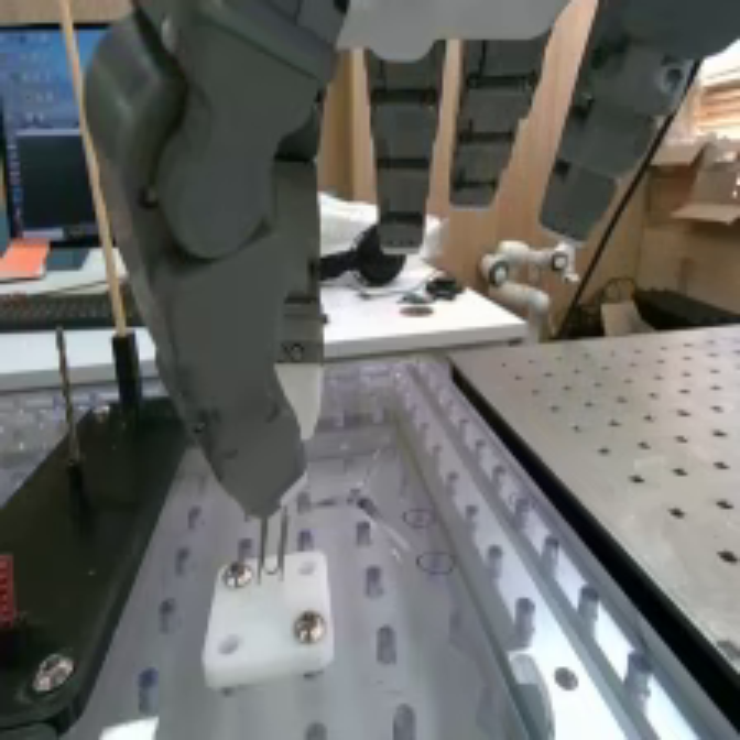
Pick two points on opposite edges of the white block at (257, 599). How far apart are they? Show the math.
Actual size ≈ 3.9 cm
Edges: (213, 599), (328, 599)
Apparent size = 328 - 213 = 115 px
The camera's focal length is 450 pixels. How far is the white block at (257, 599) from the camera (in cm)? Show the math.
Depth = focal length · actual size / apparent size = 450 · 3.9 / 115 = 15.3 cm
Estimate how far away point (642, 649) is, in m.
0.142
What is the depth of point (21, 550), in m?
0.174
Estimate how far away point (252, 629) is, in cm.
14.2
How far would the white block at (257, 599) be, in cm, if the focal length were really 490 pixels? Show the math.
Depth = focal length · actual size / apparent size = 490 · 3.9 / 115 = 16.6 cm
